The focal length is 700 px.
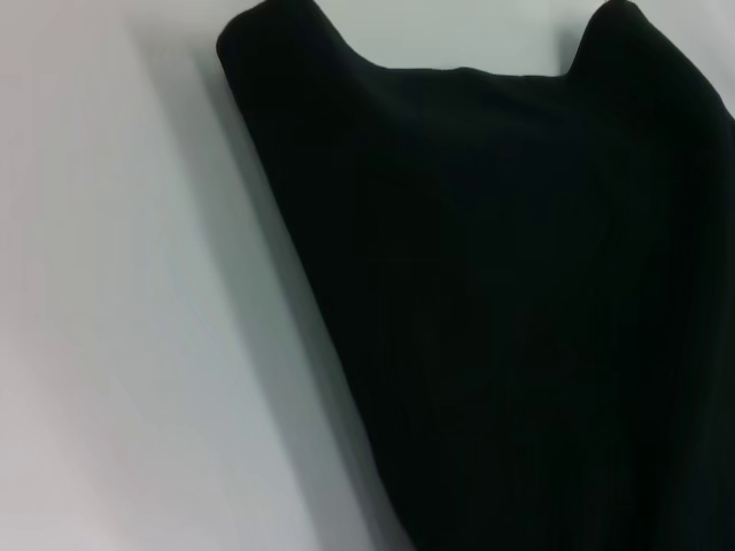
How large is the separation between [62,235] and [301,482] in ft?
0.279

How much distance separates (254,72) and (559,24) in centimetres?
19.3

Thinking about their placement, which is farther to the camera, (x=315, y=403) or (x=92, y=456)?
(x=315, y=403)

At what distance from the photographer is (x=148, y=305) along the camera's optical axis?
0.574 feet

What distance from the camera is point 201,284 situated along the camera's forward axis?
7.28 inches

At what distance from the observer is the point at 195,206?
7.61 inches

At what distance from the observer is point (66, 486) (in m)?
0.150

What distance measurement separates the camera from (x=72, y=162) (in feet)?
0.585

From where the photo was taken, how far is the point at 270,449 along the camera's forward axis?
0.586 ft

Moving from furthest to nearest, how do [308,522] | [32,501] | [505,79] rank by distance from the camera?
[505,79] → [308,522] → [32,501]

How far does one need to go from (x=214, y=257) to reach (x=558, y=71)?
208 mm

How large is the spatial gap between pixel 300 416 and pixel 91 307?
6.0cm

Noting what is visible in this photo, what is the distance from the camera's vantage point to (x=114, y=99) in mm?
191

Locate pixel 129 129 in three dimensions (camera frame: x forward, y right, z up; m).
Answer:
(0.190, -0.062, 0.041)

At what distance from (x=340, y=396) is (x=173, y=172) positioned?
0.078 meters

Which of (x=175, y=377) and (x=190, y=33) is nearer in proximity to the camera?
(x=175, y=377)

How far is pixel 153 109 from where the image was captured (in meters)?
0.197

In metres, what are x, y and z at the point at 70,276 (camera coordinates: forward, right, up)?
(0.167, -0.069, 0.001)

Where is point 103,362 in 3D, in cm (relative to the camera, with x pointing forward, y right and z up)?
(16.4, -6.0, -1.9)

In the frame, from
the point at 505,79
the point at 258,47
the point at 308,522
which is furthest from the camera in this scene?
the point at 505,79

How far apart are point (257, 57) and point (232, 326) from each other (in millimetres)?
84

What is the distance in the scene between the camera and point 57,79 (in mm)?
184

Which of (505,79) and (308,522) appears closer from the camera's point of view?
(308,522)
